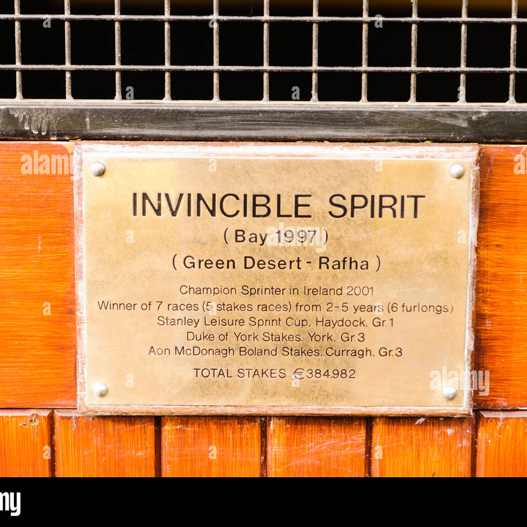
How long do you think the engraved brass nameplate is? Roughly is fine. Don't use digits.
Answer: Three hundred eighteen millimetres.
